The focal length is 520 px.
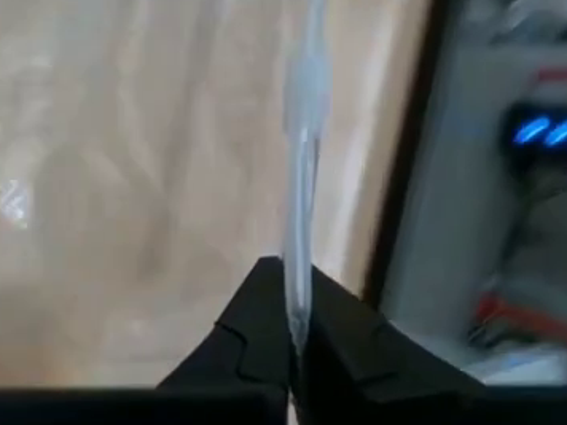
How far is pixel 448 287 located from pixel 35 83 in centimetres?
259.0

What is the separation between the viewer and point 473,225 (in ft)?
8.689

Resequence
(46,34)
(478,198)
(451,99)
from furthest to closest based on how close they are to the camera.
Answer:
(478,198) → (451,99) → (46,34)

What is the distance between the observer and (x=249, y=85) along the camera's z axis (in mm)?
272

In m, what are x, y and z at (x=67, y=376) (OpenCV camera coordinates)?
(-0.100, 0.076, 0.232)

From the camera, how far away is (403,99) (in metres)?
0.387

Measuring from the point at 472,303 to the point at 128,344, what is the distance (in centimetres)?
285.3

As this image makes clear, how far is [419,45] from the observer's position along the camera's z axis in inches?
15.20

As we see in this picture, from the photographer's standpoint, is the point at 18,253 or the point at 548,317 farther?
the point at 548,317

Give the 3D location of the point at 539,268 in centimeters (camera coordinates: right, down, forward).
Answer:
(144.9, 31.5, 312.7)

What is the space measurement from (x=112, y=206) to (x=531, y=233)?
3.305m

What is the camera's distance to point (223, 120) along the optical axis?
0.266 metres

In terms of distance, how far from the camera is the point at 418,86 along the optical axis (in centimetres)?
38.9

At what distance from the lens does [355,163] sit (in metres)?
0.360

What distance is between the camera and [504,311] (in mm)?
3025

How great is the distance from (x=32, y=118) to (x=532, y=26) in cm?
154.5

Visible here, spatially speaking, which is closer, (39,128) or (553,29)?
(39,128)
